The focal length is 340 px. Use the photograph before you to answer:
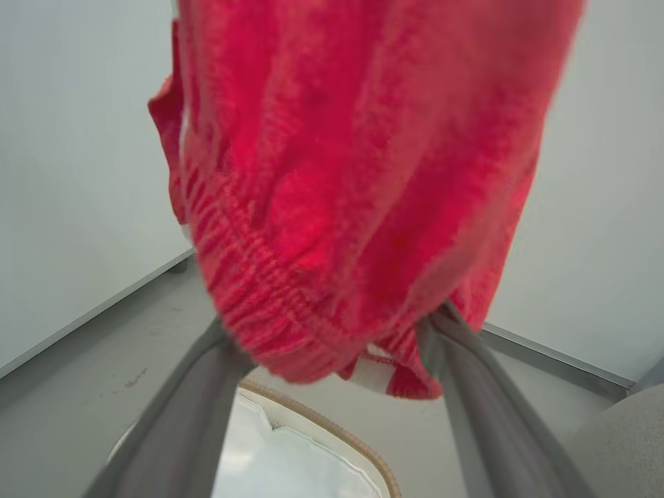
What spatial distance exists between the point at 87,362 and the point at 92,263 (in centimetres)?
19.3

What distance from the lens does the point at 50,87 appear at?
0.418 meters

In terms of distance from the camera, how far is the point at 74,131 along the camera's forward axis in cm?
46.3

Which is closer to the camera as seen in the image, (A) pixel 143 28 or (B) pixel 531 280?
(A) pixel 143 28

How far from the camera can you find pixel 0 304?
455 mm

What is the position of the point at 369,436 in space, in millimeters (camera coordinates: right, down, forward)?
(61, 309, 554)

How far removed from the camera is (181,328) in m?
0.689

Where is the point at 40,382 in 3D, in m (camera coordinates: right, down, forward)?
(-0.506, 0.233, 0.561)

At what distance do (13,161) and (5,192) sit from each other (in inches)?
1.66

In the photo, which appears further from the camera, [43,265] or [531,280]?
[531,280]

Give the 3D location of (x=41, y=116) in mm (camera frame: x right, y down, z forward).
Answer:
(-379, -173, 421)

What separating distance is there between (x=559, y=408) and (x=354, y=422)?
397 mm

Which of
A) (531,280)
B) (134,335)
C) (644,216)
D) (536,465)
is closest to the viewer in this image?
(536,465)

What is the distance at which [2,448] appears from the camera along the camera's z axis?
470mm

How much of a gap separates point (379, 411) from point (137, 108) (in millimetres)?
650

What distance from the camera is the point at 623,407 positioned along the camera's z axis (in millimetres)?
373

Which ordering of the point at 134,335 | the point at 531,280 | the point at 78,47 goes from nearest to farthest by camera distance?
the point at 78,47 < the point at 531,280 < the point at 134,335

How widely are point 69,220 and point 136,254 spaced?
0.487 ft

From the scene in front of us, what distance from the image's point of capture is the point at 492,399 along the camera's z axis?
65 millimetres

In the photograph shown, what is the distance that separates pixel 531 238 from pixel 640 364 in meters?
0.303

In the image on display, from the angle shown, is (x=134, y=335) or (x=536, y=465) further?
(x=134, y=335)

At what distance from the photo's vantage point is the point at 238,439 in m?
0.448

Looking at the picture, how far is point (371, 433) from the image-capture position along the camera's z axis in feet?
1.832
